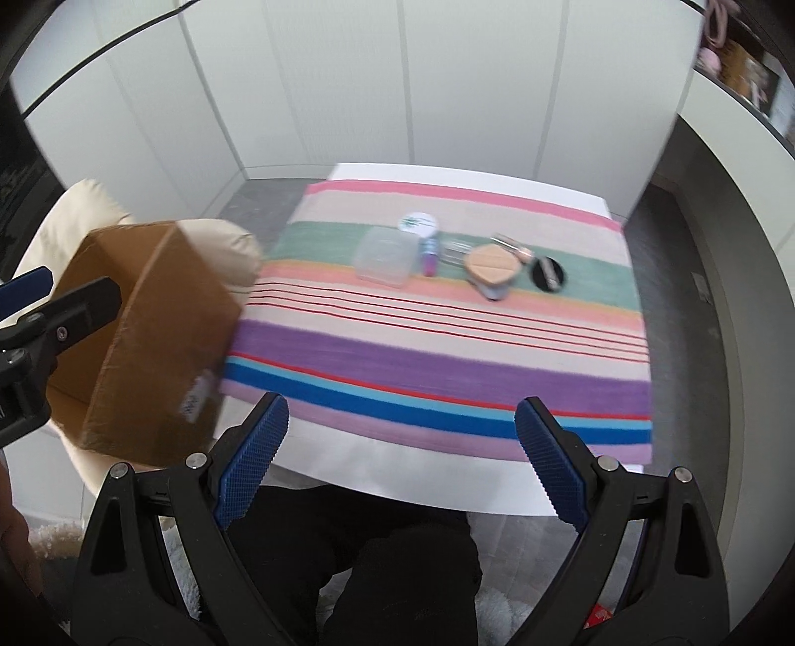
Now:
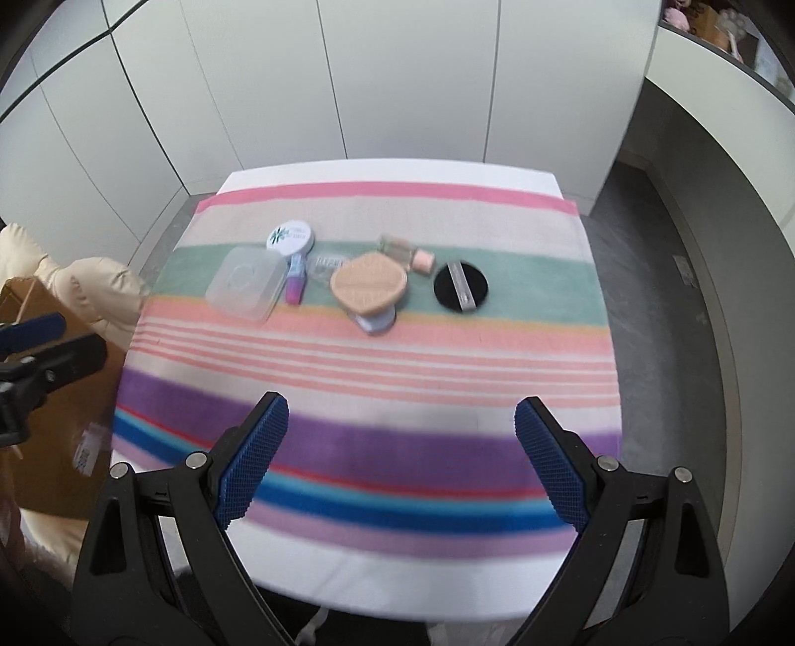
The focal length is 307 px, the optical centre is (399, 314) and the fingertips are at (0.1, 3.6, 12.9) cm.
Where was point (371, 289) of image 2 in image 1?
[497, 269]
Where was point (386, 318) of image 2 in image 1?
[502, 290]
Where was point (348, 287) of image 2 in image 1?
[481, 266]
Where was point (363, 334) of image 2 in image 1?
[486, 301]
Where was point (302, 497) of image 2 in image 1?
[447, 416]
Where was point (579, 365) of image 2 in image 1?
[622, 335]
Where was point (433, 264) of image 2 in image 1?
[529, 257]
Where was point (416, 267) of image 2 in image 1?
[520, 258]
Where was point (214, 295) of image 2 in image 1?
[360, 263]
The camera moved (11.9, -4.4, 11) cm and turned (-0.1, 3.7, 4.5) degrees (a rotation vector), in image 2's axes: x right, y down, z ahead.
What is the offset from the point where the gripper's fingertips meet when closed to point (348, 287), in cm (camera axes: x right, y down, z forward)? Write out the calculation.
In image 1: (481, 266)
Lens distortion: small
Corrected for the turn = (481, 266) rotated by (0.1, -3.7, -4.5) degrees = (456, 261)
Disparity in x = 456 − 348 = 108 px
Pixels from centre = 456 − 399 = 57 px
Depth = (focal length × move right − pixels from centre × move ahead) / disparity = (307 × 11.9 − 57 × 11) / 108 = (3653.3 − 627) / 108 = 3026.3 / 108 = 28.0 cm
Right of the camera ≈ -4.8 cm
Down from the camera ≈ -2.5 cm
From the fingertips = (right, down, depth) − fingertips = (-4.8, -2.5, 28.0) − (0.1, 3.6, 12.9) = (-4.9, -6.1, 15.1) cm
Between the fingers? no
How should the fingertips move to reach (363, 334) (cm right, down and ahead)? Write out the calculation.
In image 1: (486, 301)
Lens distortion: small
Corrected for the turn = (486, 301) rotated by (0.1, -3.7, -4.5) degrees = (464, 295)
Disparity in x = 464 − 363 = 101 px
Pixels from centre = 464 − 399 = 65 px
Depth = (focal length × move right − pixels from centre × move ahead) / disparity = (307 × 11.9 − 65 × 11) / 101 = (3653.3 − 715) / 101 = 2938.3 / 101 = 29.1 cm
Right of the camera = (x − centre x) × depth / focal length = (363 − 399) × 29.1 / 307 = -3.4 cm
Down from the camera = (y − centre y) × depth / focal length = (334 − 314) × 29.1 / 307 = 1.9 cm
From the fingertips = (right, down, depth) − fingertips = (-3.4, 1.9, 29.1) − (0.1, 3.6, 12.9) = (-3.5, -1.7, 16.2) cm
Between the fingers? no
